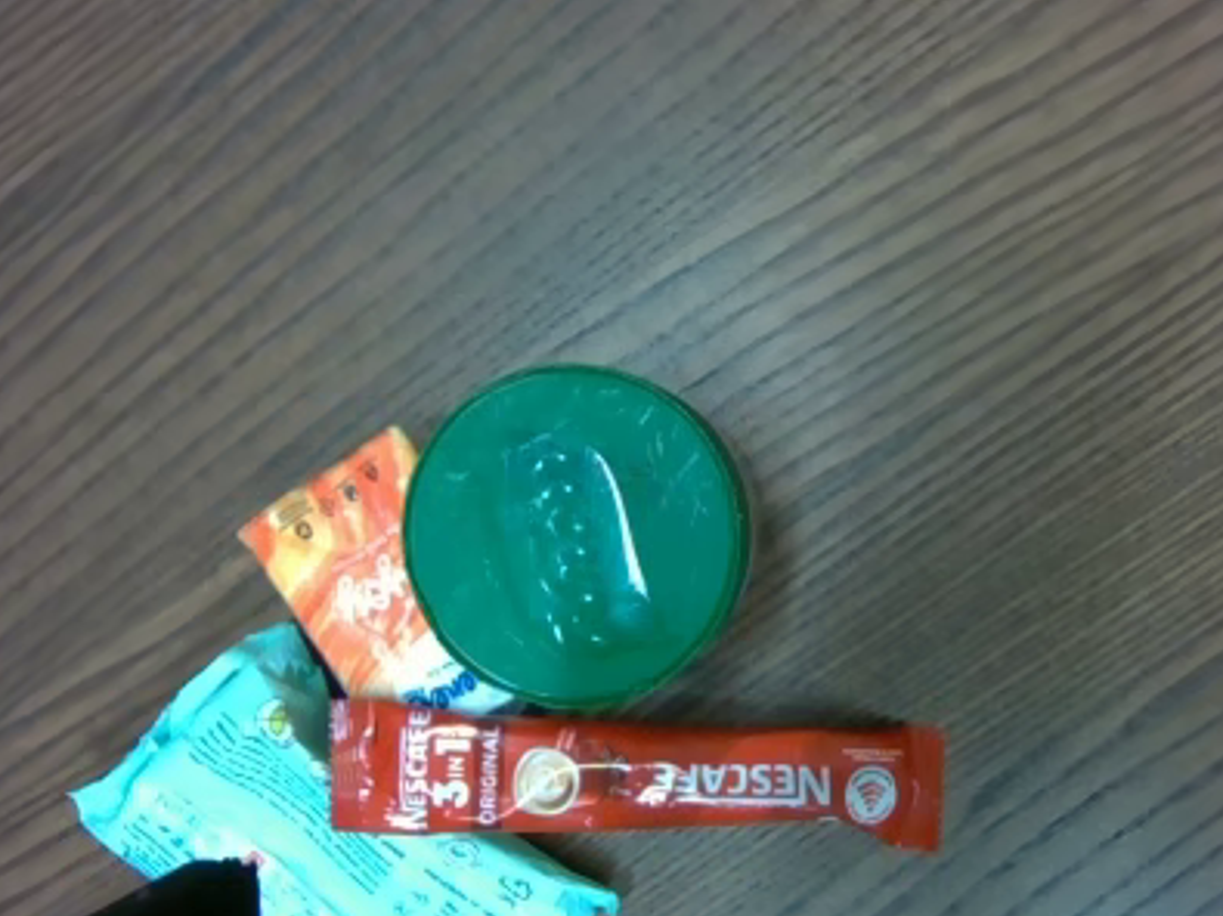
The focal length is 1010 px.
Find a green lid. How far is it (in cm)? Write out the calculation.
Position in the image: (577, 533)
Endpoints: (577, 366), (577, 707)
Size in pixels = 707 - 366 = 341 px
True size ≈ 6.7 cm
Distance from the camera = focal length × true size / size in pixels = 1010 × 6.7 / 341 = 19.8 cm
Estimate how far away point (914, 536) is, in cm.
27.1
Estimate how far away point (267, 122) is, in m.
0.273
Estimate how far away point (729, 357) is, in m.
0.271
